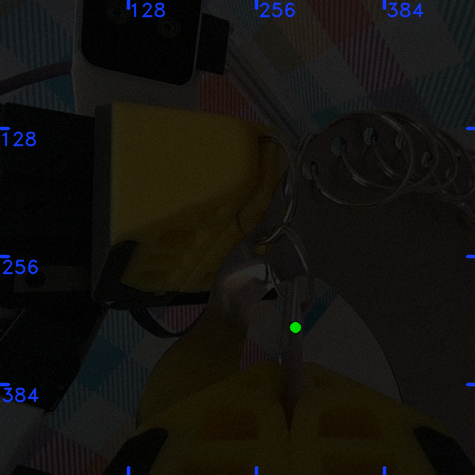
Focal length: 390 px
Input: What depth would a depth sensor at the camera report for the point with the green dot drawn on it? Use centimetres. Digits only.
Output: 7.6
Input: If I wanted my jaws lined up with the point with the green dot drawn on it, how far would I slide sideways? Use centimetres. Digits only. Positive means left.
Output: -0.1
